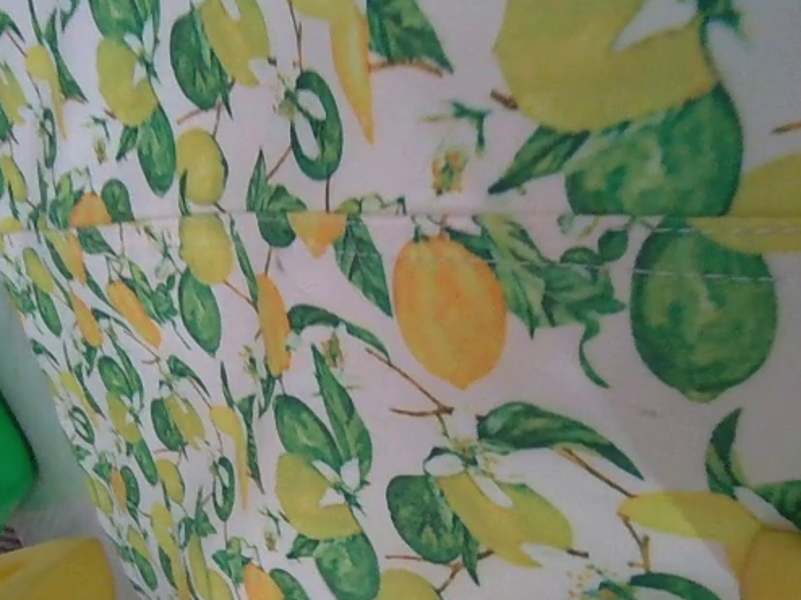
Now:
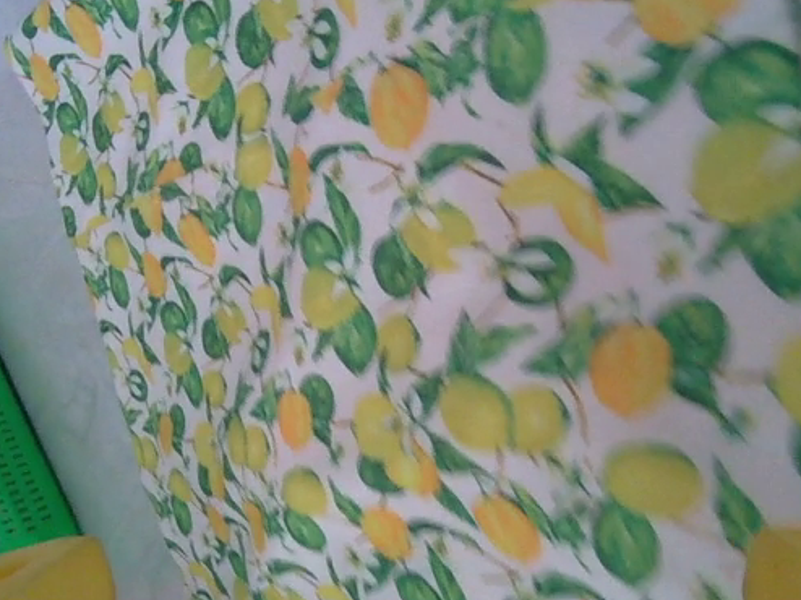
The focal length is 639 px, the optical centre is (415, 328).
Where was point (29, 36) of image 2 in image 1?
out of view
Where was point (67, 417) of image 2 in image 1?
out of view
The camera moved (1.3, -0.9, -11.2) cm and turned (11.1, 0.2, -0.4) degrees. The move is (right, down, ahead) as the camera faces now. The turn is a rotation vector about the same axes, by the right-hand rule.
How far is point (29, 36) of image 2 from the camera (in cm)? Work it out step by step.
Same point in image 1: out of view, so can't triangulate
Depth ≈ 33.5 cm
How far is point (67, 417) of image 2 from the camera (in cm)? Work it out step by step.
Same point in image 1: out of view, so can't triangulate
Depth ≈ 43.9 cm
